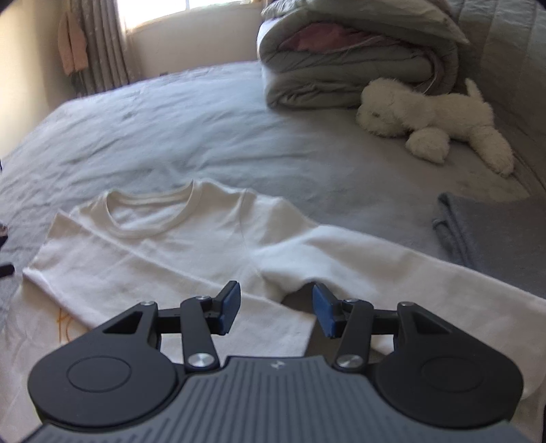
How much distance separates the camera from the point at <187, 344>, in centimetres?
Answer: approx. 6.5 cm
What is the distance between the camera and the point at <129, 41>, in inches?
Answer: approx. 63.3 in
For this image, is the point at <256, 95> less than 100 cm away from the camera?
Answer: yes
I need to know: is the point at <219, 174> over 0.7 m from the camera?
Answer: no
